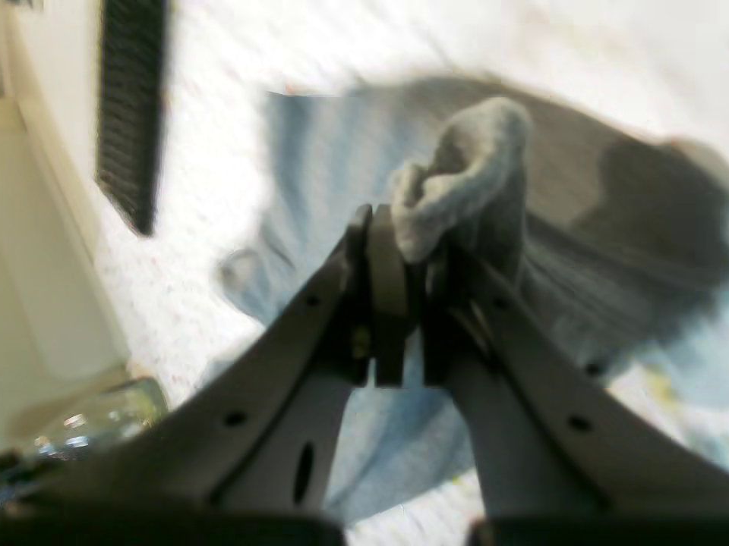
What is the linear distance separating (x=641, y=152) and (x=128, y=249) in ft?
2.286

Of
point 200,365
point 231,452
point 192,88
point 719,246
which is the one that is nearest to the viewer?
point 231,452

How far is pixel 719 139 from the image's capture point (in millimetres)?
153

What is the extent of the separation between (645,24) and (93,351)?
34.46 inches

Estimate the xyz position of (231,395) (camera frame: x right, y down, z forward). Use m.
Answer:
(-0.020, 0.018, 0.064)

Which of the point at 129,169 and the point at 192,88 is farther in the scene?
the point at 129,169

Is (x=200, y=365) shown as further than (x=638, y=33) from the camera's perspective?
Yes

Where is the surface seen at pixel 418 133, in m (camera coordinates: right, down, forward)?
(0.034, -0.086, 0.256)

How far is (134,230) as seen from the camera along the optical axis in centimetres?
64.2

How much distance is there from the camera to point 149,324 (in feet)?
2.204

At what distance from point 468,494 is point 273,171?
295 millimetres

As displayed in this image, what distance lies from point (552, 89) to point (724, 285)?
0.384 ft

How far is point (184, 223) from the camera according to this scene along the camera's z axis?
0.517 metres

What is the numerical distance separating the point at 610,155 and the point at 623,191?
1.8 centimetres

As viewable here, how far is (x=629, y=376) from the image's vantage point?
18.0cm

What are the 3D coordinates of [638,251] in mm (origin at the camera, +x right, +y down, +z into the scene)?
(122, -10, 175)

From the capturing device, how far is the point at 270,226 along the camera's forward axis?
0.388m

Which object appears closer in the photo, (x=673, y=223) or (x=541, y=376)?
(x=541, y=376)

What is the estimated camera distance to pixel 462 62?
0.745 ft

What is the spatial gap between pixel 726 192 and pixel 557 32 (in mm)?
104

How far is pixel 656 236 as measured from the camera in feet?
0.563

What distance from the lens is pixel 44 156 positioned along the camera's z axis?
86.3 cm

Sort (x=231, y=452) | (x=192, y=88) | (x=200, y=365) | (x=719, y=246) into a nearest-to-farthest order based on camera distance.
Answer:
1. (x=231, y=452)
2. (x=719, y=246)
3. (x=192, y=88)
4. (x=200, y=365)
